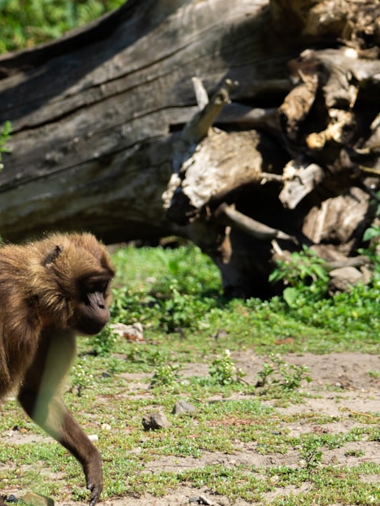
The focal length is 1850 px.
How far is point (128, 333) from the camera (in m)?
19.41
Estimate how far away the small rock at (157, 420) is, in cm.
1366.4
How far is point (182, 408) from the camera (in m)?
14.38
